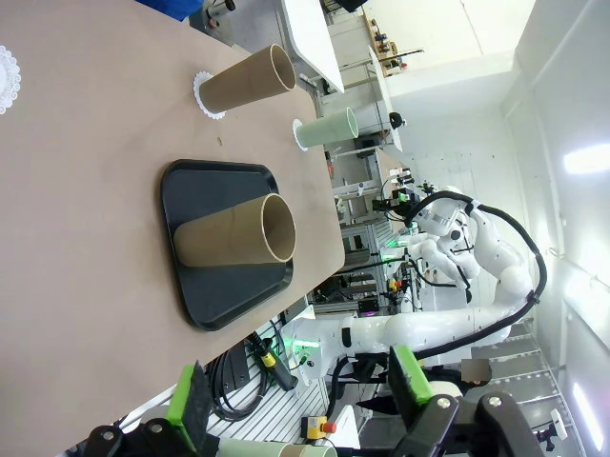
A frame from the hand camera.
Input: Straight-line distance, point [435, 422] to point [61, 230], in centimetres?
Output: approx. 36.9 centimetres
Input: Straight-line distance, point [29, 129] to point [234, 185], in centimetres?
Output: approx. 36.9 centimetres
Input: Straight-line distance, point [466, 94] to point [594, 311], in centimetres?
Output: approx. 270.9 centimetres
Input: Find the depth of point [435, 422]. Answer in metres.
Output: approx. 0.077 metres
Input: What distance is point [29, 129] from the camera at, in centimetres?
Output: approx. 26.4 centimetres
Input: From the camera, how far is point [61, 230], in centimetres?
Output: approx. 30.0 centimetres
